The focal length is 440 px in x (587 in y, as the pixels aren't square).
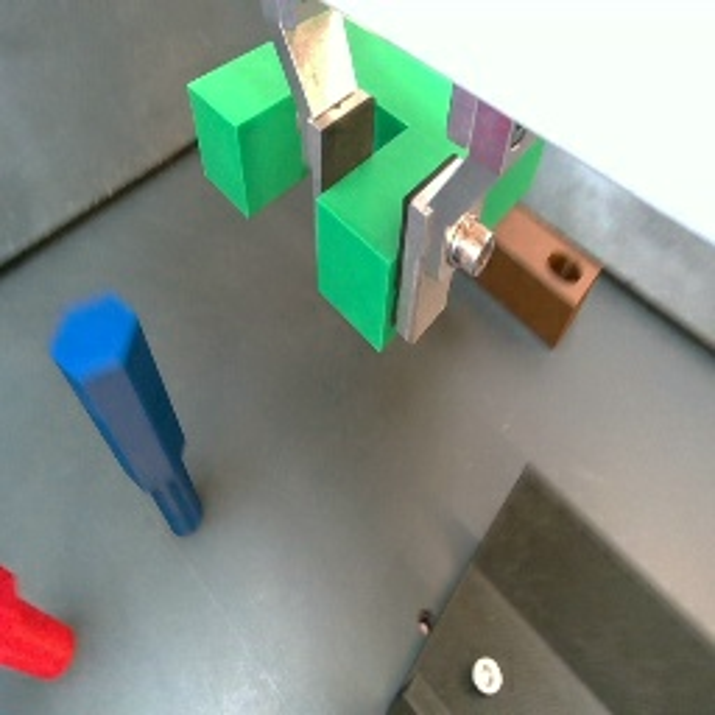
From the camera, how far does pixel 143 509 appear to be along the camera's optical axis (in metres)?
0.199

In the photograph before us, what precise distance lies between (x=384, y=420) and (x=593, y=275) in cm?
13.0

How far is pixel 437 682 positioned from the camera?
0.167 m

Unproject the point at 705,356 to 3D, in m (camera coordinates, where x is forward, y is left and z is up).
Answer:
(0.254, -0.209, 0.002)

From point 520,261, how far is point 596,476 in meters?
0.092

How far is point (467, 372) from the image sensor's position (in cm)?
24.2

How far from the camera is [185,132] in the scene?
0.309 meters

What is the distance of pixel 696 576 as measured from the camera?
7.76 inches

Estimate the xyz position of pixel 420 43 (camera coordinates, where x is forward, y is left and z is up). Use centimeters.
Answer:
(8.0, -1.3, 4.4)

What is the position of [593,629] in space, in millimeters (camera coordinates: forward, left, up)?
(166, -94, -78)

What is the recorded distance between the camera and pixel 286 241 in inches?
11.00

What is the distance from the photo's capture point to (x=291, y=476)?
21.0 cm

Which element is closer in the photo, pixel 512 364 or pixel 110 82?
pixel 512 364

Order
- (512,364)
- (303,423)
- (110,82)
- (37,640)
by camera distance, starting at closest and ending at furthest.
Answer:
(37,640)
(303,423)
(512,364)
(110,82)

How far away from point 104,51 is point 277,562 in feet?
0.855

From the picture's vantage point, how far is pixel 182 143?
308 millimetres

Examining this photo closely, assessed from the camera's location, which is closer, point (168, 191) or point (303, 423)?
point (303, 423)

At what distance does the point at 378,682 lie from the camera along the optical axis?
0.565 ft

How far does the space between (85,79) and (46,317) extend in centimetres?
11.6

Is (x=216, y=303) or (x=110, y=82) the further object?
(x=110, y=82)

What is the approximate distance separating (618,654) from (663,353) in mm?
151

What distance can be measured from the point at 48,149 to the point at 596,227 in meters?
0.340

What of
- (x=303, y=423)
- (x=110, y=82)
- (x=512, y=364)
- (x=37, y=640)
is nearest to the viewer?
(x=37, y=640)
